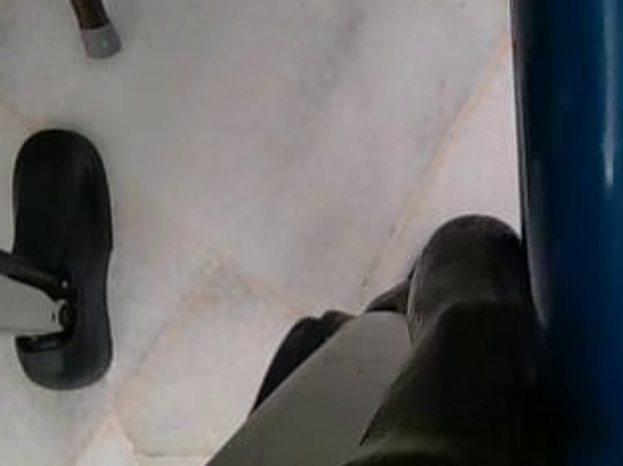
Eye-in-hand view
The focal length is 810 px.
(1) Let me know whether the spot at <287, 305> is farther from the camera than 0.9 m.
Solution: no
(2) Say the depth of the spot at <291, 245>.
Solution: 58.6 cm
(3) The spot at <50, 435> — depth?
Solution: 63.3 cm
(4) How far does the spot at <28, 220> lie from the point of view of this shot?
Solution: 59.7 cm
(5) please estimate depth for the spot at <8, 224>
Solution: 61.8 cm
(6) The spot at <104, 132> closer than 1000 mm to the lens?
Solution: yes
